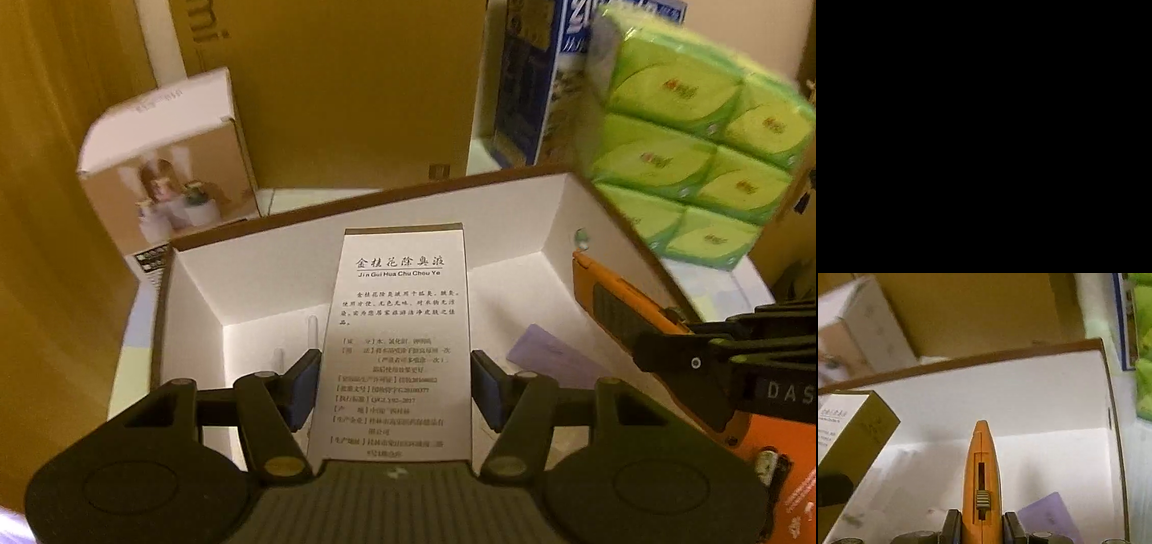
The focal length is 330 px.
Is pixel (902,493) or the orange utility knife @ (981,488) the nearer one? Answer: orange utility knife @ (981,488)
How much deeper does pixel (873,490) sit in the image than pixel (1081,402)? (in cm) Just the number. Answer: 5.6
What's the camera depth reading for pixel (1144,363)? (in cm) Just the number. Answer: 29.3
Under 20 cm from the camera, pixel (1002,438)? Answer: no
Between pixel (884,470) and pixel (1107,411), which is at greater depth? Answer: pixel (884,470)
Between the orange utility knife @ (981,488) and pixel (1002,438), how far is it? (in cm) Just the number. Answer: 25.3
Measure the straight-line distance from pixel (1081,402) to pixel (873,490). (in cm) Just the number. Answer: 26.1
